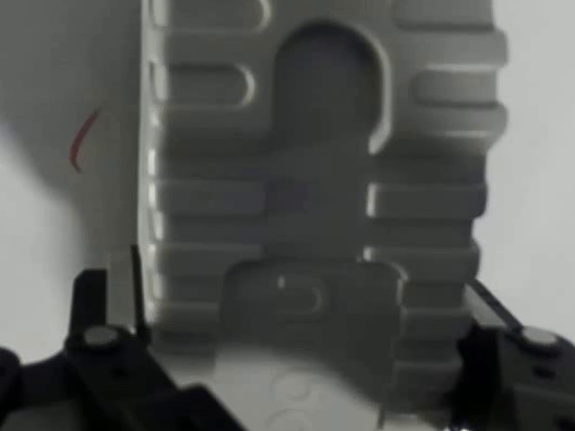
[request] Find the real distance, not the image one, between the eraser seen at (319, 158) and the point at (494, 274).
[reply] I'd say 109 millimeters.
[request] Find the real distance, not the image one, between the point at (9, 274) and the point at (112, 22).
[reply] I'd say 73 millimeters.
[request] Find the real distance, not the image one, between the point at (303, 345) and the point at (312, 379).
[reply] I'd say 7 millimeters.
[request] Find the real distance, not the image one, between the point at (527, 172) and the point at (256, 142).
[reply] I'd say 114 millimeters.
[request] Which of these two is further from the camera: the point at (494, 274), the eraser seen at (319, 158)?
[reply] The point at (494, 274), it's more distant.
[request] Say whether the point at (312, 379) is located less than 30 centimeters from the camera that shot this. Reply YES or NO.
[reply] YES.
